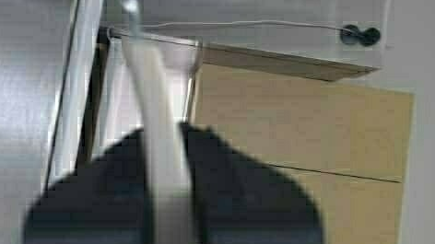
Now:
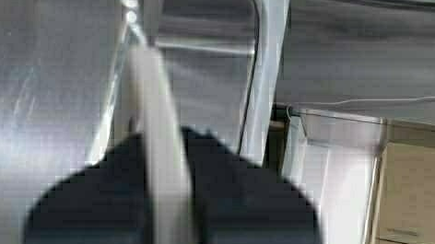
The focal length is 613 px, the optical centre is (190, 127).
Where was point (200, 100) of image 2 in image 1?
[22, 26]
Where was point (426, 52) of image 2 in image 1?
out of view
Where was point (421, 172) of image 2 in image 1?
[231, 91]
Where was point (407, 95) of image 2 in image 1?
[220, 18]
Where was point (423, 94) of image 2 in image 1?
[235, 17]
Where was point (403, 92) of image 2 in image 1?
[216, 15]
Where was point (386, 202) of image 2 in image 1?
[199, 119]
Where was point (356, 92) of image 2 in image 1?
[173, 14]
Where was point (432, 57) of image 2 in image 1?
out of view
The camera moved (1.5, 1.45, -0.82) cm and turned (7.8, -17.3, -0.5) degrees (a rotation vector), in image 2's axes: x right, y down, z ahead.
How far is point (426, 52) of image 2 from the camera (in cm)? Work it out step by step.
Match in image 1: out of view, so can't triangulate
Depth ≈ 181.9 cm
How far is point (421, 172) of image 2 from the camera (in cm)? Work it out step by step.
Match in image 1: (231, 91)
Lens distortion: small
With the camera's turn undone = (231, 91) rotated by (-7.8, 17.3, 0.5) degrees = (427, 177)
Parallax in x = 427 − 421 = 6 px, too small to triangulate
Depth ≈ 214.5 cm
